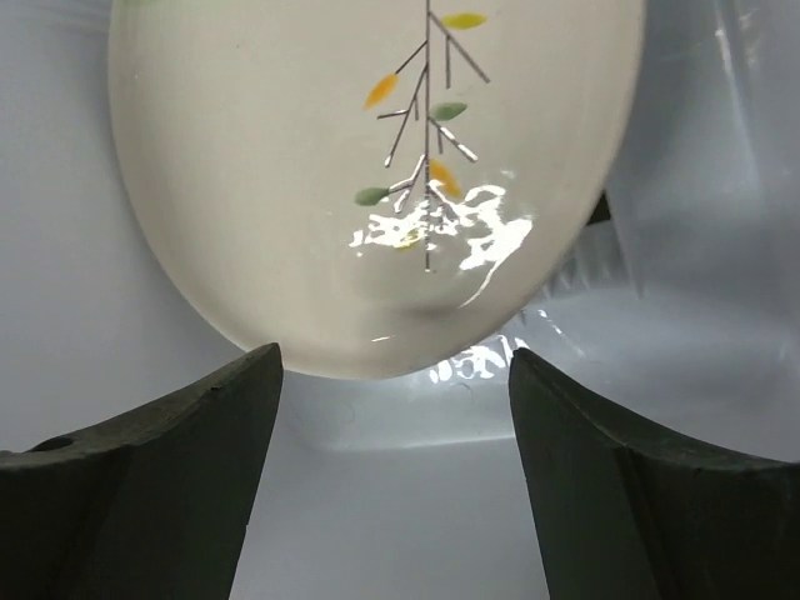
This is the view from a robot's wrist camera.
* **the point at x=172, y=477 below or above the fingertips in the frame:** below
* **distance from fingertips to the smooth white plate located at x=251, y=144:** 11.1 centimeters
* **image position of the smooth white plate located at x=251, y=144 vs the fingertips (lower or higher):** higher
